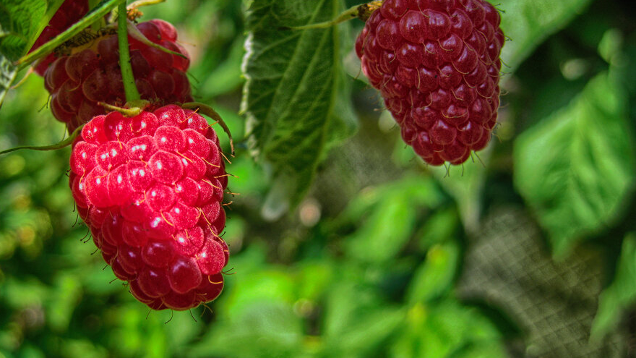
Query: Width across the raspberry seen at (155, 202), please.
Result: approx. 1.9cm
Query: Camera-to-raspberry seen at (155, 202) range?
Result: approx. 12.6cm
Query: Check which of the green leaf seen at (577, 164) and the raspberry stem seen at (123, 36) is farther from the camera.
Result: the green leaf
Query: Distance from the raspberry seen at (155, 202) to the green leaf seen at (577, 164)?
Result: approx. 13.3cm
